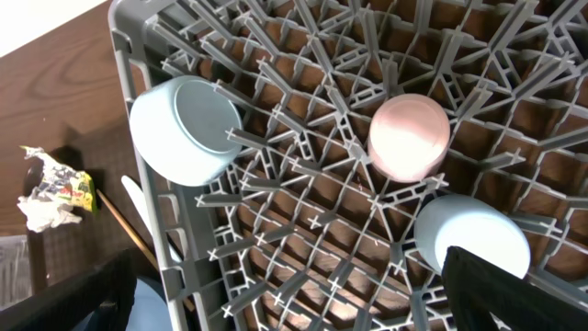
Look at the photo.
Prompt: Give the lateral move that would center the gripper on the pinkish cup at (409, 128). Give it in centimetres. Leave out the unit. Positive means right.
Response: 8.7

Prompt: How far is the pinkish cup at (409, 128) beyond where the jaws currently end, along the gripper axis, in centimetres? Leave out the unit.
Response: 14.1

